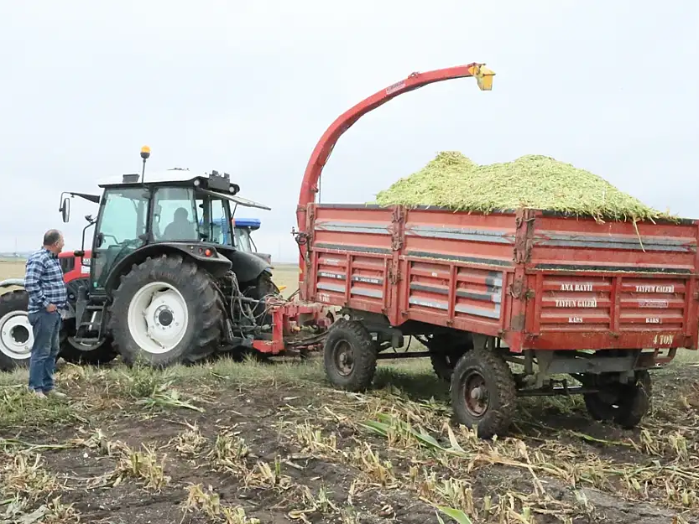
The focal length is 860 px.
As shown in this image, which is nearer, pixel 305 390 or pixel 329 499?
pixel 329 499

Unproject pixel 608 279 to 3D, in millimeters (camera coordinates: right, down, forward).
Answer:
(2140, 145, 7096)

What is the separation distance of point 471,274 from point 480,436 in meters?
1.34

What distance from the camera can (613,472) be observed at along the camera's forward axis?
6.06 meters

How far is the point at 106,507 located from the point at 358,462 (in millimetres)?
1729

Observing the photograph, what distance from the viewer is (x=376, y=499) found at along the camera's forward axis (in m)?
5.23

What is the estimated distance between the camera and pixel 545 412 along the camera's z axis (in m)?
8.31

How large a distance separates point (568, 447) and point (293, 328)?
417cm

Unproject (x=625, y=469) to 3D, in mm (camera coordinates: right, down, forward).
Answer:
(1971, 1479, 6136)

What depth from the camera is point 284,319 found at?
994cm

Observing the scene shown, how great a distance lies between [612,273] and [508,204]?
3.40 feet

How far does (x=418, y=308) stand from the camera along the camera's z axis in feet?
25.9

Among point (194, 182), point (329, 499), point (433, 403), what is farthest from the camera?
point (194, 182)

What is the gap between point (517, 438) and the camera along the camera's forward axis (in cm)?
706

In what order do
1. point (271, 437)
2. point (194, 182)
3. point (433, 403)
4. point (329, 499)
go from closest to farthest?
point (329, 499) < point (271, 437) < point (433, 403) < point (194, 182)

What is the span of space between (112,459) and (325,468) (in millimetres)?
1515

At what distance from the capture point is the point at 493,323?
22.9 feet

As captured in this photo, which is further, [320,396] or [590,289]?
[320,396]

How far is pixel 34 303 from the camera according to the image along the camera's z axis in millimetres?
8220

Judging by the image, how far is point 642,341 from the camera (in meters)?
7.25

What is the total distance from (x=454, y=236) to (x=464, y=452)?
196 cm

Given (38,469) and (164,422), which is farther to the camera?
(164,422)

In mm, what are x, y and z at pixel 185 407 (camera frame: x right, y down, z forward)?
(-1446, 1276, 7590)
